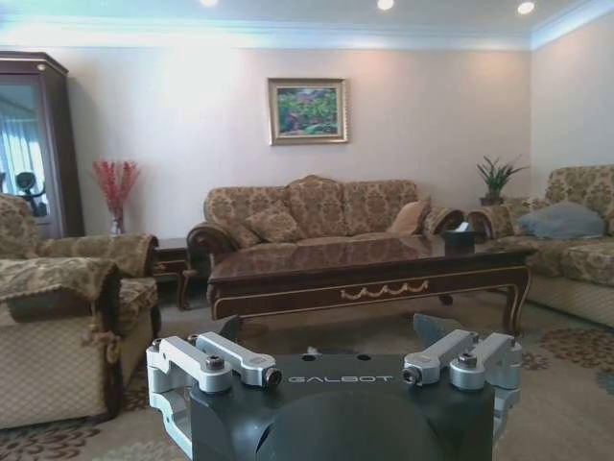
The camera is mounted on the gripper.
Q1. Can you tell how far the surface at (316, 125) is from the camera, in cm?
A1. The camera is 377.8 cm from the surface at (316, 125).

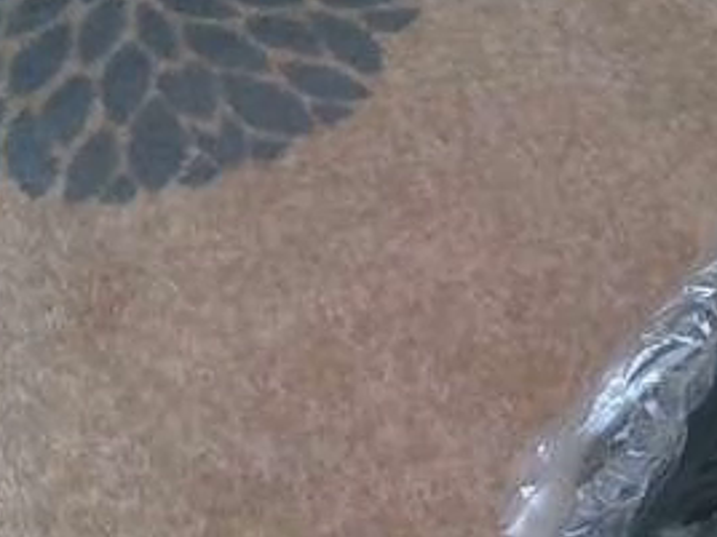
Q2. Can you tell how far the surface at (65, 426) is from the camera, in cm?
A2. The camera is 50.1 cm from the surface at (65, 426).

